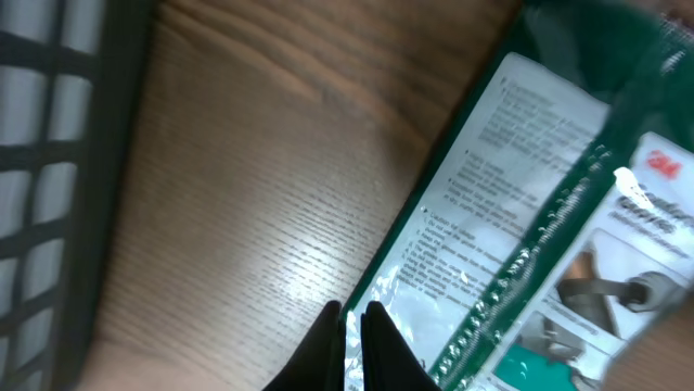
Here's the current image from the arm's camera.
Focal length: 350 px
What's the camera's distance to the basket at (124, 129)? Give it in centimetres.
18.7

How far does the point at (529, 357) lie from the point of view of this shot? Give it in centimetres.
17.0

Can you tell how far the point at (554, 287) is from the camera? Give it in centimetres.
16.5

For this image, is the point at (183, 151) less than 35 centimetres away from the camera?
Yes.

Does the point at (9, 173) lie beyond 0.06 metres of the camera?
Yes.

